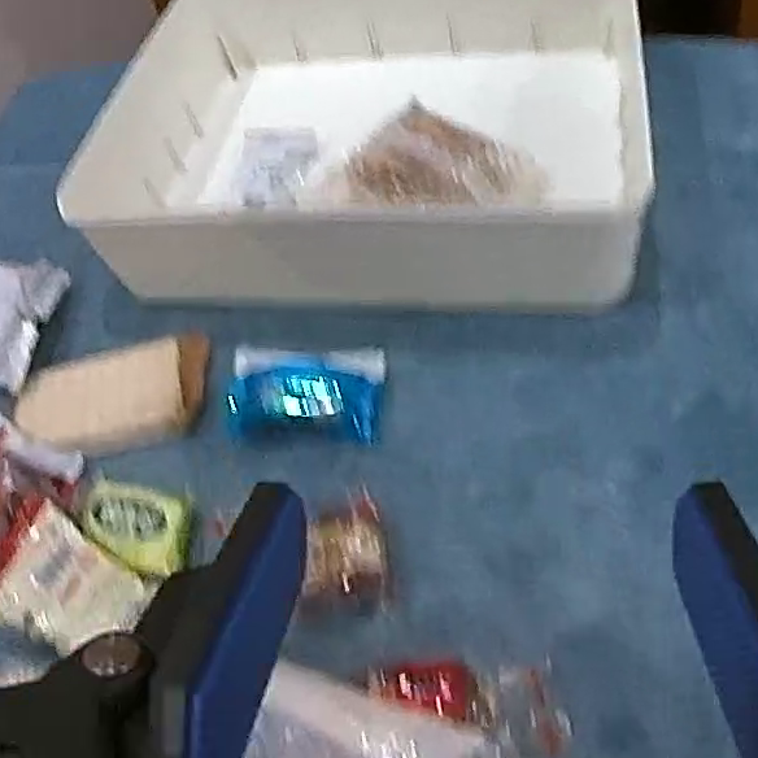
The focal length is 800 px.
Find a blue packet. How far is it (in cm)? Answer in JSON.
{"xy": [323, 395], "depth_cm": 37.4}
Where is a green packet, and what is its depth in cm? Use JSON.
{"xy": [143, 523], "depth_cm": 34.3}
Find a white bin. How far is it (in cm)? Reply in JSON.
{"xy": [518, 38], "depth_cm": 54.2}
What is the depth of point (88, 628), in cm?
30.6
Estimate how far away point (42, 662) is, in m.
0.31
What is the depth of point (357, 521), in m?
0.33
